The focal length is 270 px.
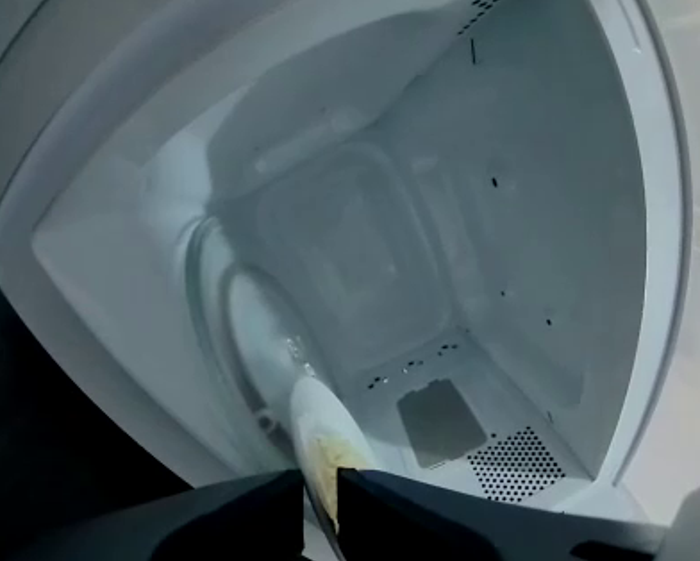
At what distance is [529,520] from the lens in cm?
4.0

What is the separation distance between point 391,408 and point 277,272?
207 millimetres

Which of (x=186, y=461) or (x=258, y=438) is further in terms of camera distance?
(x=258, y=438)

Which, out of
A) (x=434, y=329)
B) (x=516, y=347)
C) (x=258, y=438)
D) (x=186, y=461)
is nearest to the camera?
(x=186, y=461)

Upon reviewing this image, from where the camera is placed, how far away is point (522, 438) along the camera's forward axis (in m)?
0.193

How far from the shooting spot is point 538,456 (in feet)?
0.560

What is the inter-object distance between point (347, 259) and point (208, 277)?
20.2 cm

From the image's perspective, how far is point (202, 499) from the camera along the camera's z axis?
0.176ft

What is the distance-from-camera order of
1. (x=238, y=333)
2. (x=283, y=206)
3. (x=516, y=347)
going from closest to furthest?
1. (x=238, y=333)
2. (x=516, y=347)
3. (x=283, y=206)

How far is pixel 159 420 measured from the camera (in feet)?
0.262

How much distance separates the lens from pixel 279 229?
300 mm

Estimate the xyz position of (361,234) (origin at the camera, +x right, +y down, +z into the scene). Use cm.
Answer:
(1.4, -5.3, 31.8)

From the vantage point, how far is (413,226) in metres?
0.325

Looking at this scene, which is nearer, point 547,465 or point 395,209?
point 547,465

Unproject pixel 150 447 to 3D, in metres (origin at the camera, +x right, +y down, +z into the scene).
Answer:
(-0.082, 0.066, 0.080)

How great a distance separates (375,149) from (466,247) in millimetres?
144

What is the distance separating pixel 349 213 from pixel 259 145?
0.127 m

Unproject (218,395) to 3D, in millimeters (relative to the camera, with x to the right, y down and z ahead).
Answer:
(-57, 48, 101)

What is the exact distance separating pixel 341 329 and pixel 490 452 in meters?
0.215

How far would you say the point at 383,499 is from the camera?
64 mm

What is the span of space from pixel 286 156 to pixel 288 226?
76 mm

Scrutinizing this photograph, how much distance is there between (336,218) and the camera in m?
0.309
